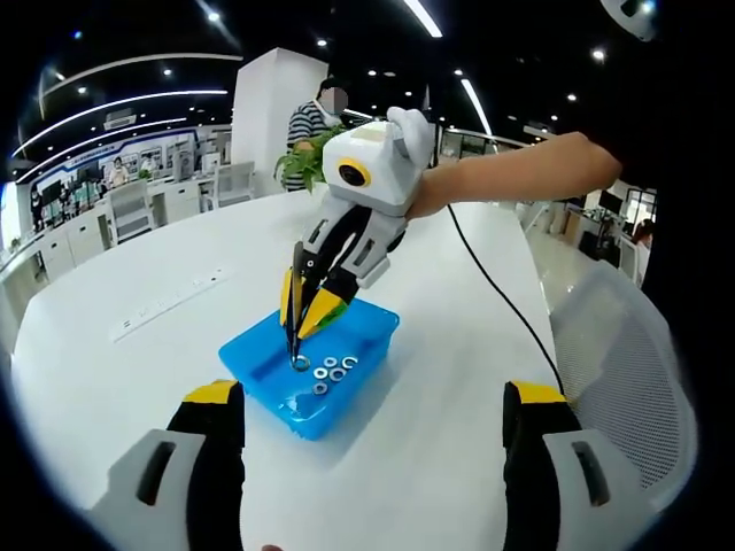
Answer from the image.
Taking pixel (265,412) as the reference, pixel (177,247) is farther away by 31.0 cm.
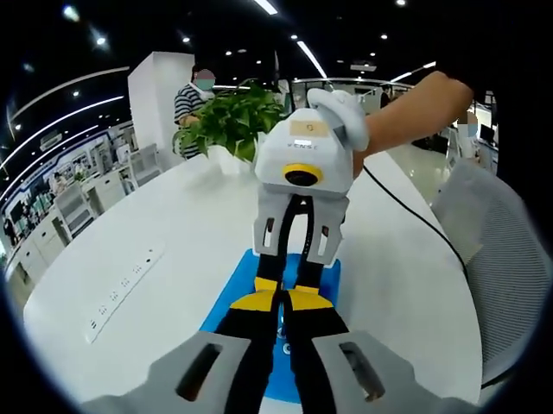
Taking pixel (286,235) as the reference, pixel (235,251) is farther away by 14.0 cm.
